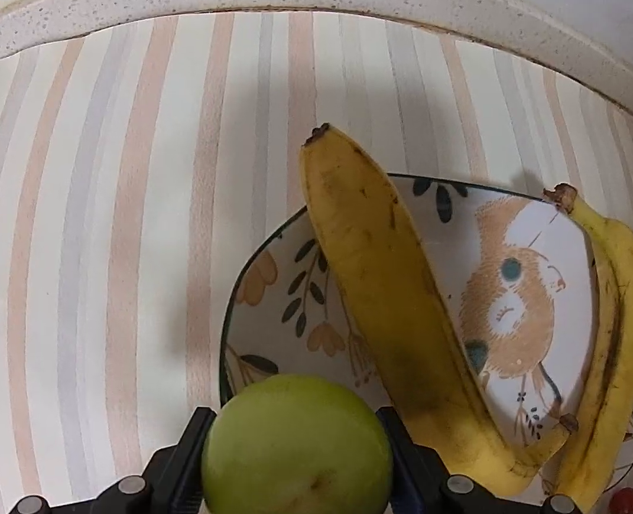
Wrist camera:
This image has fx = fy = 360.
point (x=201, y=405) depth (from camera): 13.9 centimeters.
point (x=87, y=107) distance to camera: 16.0 centimeters.
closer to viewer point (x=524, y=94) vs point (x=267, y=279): Point (x=267, y=279).
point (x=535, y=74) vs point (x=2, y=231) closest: Point (x=2, y=231).
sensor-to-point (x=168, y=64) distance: 17.1 centimeters.
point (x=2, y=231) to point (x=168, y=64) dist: 12.8 centimeters.
